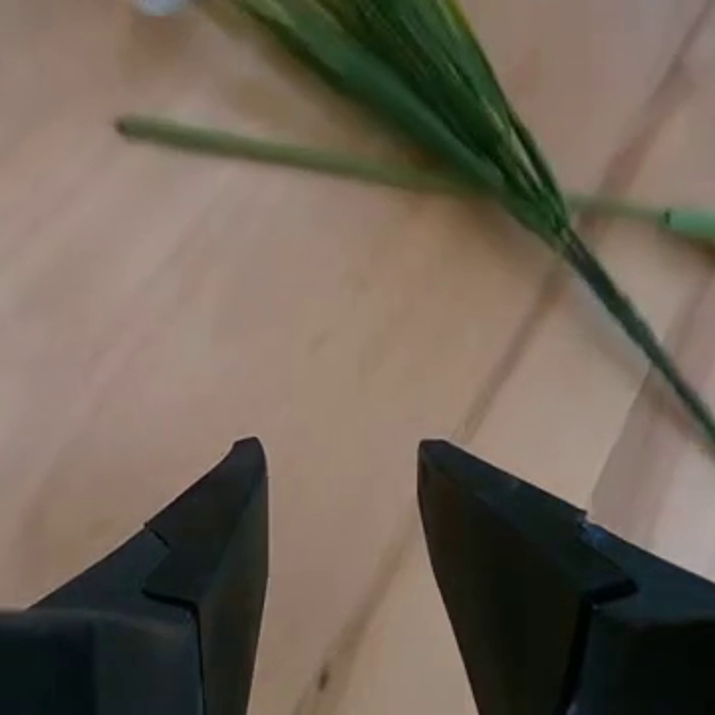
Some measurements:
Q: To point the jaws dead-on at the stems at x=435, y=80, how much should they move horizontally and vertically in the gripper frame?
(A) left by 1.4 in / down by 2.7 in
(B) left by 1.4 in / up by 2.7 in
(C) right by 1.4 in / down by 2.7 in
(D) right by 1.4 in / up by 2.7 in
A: (D)
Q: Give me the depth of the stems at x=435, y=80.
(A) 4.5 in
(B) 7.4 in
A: (B)
